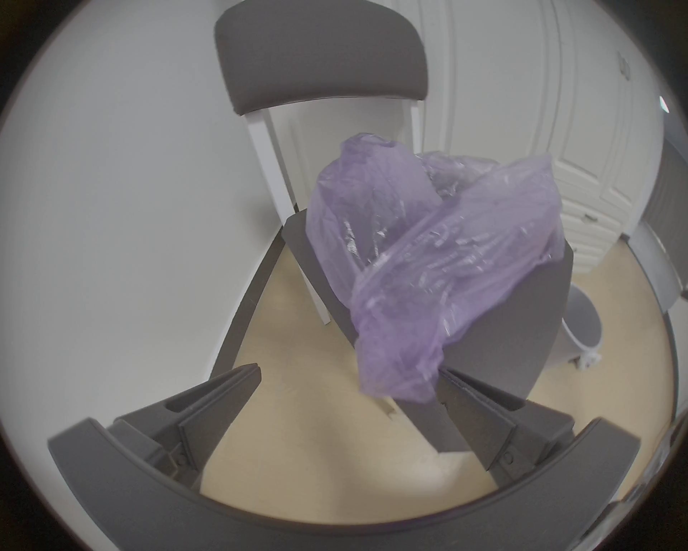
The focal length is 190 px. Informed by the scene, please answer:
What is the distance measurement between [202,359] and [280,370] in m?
0.24

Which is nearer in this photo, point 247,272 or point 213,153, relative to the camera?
point 213,153

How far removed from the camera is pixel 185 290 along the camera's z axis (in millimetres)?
408

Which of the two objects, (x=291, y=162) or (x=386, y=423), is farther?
(x=291, y=162)

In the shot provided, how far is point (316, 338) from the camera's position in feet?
1.98

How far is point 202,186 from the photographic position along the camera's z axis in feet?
1.44

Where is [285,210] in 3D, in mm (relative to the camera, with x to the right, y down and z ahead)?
(-100, -112, 296)

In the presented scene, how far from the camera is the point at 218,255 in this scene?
1.747 feet

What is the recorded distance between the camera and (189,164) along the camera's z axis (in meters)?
0.37

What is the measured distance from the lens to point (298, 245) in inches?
10.09

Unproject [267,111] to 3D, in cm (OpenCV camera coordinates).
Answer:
(-20.9, -44.8, 37.8)

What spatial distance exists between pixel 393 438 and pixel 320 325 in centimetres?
41.9

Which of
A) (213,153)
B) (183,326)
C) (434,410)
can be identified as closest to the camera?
(434,410)

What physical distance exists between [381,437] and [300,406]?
0.803 ft

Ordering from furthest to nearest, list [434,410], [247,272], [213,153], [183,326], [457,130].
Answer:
[247,272], [213,153], [183,326], [457,130], [434,410]

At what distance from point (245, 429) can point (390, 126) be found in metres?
0.94

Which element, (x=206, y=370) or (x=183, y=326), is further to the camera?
(x=206, y=370)

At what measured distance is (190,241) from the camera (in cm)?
42.3

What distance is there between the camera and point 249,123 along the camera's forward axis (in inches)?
7.78

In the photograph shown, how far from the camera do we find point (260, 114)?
0.641 ft

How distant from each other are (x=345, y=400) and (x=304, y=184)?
2.169 ft

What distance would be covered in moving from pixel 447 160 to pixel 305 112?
38.1 centimetres

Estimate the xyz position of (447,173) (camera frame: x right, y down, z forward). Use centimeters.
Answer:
(15.5, -15.5, 23.5)
